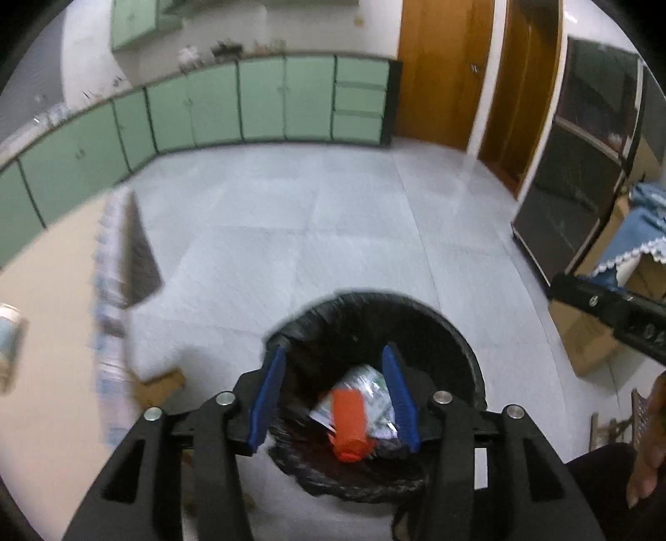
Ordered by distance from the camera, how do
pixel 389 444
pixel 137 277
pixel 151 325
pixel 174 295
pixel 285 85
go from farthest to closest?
1. pixel 285 85
2. pixel 174 295
3. pixel 151 325
4. pixel 137 277
5. pixel 389 444

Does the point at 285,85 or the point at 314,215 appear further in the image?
the point at 285,85

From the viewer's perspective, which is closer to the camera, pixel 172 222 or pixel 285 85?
pixel 172 222

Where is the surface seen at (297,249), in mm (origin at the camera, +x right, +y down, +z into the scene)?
(-136, -130, 968)

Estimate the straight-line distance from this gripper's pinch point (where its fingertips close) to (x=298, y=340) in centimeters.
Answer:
26.1

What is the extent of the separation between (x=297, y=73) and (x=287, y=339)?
1.867 metres

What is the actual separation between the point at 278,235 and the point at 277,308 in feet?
1.193

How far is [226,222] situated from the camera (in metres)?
1.072

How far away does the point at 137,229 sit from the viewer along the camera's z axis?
38.1 cm

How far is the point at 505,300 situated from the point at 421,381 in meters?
0.997

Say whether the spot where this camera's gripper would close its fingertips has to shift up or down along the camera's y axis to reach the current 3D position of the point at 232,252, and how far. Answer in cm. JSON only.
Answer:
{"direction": "up", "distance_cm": 15.6}

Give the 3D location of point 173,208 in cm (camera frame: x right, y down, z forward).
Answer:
(-88.0, -41.3, 116.6)

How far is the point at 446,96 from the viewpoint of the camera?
5.776ft

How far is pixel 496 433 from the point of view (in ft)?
0.205

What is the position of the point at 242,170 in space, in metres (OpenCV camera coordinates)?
(-0.579, -0.721, 1.454)

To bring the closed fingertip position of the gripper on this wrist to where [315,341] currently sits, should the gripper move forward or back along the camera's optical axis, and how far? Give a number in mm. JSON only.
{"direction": "forward", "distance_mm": 273}

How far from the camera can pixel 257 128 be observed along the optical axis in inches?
66.42

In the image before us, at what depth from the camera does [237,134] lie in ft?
5.636

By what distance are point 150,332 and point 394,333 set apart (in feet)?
2.473

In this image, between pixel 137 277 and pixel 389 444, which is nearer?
pixel 389 444

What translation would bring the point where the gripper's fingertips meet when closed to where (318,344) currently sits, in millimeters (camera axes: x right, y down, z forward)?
(-25, 66, 282)

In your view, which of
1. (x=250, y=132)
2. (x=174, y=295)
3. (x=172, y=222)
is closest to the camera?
(x=174, y=295)

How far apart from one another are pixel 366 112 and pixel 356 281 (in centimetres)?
144.9

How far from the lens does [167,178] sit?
143.4 centimetres

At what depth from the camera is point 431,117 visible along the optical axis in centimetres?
195.6

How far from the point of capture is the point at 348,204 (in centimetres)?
121.0

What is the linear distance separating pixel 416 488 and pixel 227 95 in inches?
90.23
